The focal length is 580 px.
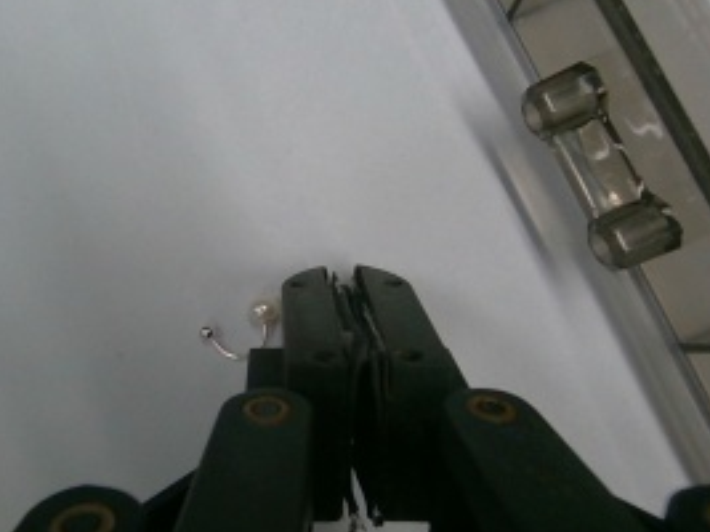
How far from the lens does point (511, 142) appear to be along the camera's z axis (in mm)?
119

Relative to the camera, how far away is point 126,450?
108mm

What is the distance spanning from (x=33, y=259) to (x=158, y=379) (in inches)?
1.42

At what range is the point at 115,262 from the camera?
0.113 m

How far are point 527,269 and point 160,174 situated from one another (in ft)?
0.247

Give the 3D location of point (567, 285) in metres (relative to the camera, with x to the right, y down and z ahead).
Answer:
(0.040, 0.004, 0.116)

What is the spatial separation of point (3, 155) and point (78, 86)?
0.021 meters

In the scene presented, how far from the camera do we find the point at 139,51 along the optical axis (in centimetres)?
11.9

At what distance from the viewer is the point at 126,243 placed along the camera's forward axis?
0.372 ft

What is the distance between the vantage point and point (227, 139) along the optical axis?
11.7cm

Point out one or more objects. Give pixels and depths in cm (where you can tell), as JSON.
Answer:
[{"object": "pearl bead", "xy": [264, 312], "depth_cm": 11.2}, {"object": "clear knob handle", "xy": [599, 166]}]

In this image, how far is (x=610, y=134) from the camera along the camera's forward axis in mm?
103

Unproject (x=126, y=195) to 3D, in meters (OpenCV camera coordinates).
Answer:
(-0.047, -0.014, 0.115)

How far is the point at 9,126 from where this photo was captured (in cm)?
11.6

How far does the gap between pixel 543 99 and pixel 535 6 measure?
3.3cm
